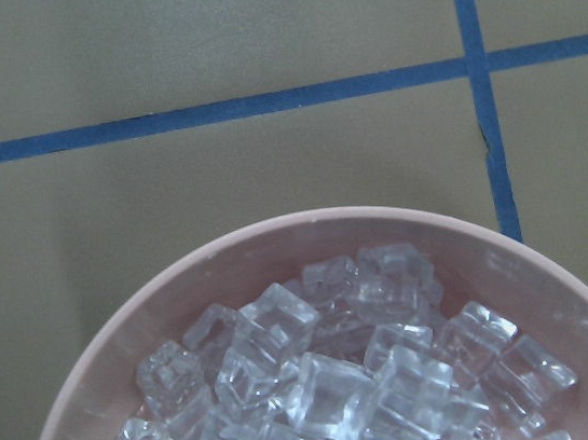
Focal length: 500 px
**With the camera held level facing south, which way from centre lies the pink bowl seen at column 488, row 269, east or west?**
West

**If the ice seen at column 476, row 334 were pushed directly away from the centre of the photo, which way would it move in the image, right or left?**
Right

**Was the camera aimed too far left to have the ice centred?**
Yes

